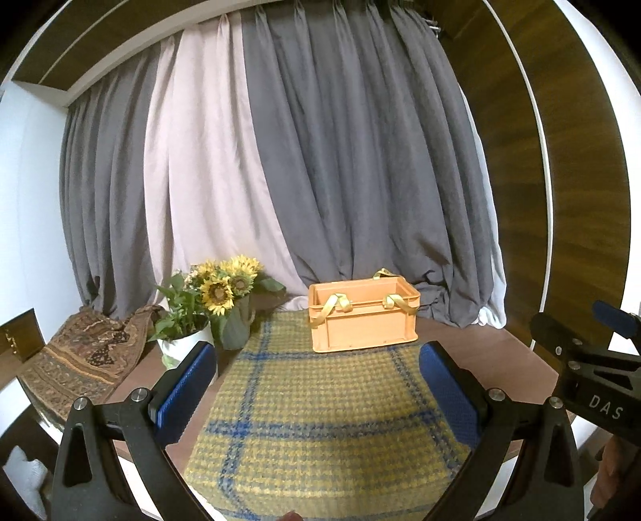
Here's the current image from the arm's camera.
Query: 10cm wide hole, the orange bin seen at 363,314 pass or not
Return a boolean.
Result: False
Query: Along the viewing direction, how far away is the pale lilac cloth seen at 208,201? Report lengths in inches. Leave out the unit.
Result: 28.2
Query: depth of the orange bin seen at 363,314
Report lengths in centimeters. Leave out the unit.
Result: 60.6
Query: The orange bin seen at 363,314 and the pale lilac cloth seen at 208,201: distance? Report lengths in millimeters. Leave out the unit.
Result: 586
